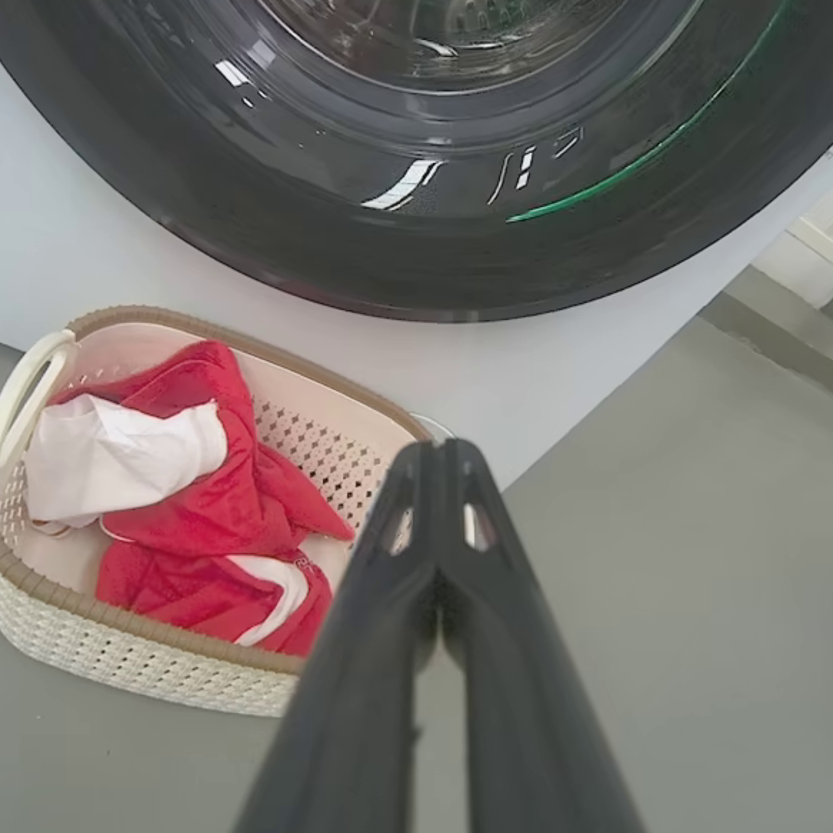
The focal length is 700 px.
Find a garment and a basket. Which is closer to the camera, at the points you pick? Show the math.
Garment: pixel (249, 510), depth ≈ 48.1 cm
Basket: pixel (326, 422), depth ≈ 57.9 cm
Depths: 48.1 < 57.9
Closer: garment
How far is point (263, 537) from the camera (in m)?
0.495
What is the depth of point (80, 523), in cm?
48.2
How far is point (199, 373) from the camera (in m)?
0.499
